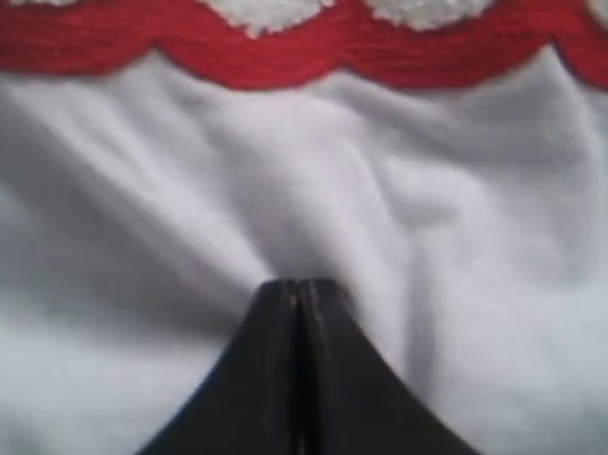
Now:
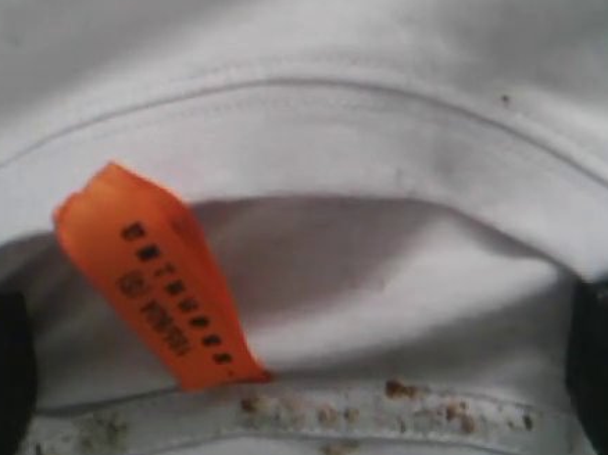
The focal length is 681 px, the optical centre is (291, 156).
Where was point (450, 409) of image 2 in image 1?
out of view
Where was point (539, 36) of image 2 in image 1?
out of view
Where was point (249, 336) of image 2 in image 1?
out of view
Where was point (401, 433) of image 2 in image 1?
out of view
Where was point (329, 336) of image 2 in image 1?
out of view
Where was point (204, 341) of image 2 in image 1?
out of view
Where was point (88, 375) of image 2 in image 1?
out of view
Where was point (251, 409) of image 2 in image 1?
out of view
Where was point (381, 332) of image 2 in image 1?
out of view
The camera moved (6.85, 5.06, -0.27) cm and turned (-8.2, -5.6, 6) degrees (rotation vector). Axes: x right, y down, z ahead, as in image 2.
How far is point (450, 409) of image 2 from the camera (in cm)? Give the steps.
In image 1: out of view, so can't triangulate
Depth ~ 12.0 cm
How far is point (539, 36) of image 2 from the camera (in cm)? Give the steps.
In image 1: out of view, so can't triangulate
Depth ~ 11.0 cm
